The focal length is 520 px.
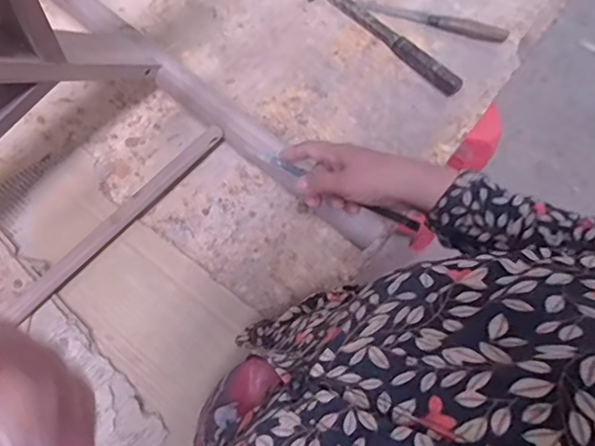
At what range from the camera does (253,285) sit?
0.608 m

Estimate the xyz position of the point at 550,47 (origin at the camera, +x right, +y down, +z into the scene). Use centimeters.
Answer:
(88.4, -63.6, 201.4)

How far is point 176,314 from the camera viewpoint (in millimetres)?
574

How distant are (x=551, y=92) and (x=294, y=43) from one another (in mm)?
1449

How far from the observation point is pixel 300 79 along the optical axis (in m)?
0.742

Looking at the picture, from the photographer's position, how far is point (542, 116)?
6.066ft

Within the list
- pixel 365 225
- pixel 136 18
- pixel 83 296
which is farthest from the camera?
pixel 136 18

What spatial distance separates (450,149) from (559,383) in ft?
1.789

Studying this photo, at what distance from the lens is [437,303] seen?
0.904 feet

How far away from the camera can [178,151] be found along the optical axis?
663mm

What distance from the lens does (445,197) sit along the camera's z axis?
486 millimetres

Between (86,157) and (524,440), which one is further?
(86,157)

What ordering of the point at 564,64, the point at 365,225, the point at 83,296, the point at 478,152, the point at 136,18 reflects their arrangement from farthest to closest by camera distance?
the point at 564,64
the point at 478,152
the point at 136,18
the point at 365,225
the point at 83,296

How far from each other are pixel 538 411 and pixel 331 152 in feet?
1.208

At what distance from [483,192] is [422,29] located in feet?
1.387

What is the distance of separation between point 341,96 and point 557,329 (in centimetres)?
55.1

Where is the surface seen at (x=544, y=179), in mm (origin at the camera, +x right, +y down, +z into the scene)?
(731, -139, 1726)

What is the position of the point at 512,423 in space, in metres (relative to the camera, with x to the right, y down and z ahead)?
(0.076, 0.073, 0.211)

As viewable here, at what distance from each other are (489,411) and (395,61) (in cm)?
64.2

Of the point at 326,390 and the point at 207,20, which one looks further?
the point at 207,20

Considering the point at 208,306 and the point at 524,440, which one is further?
the point at 208,306

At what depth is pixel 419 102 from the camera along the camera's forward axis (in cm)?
75.4

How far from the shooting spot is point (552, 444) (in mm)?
202
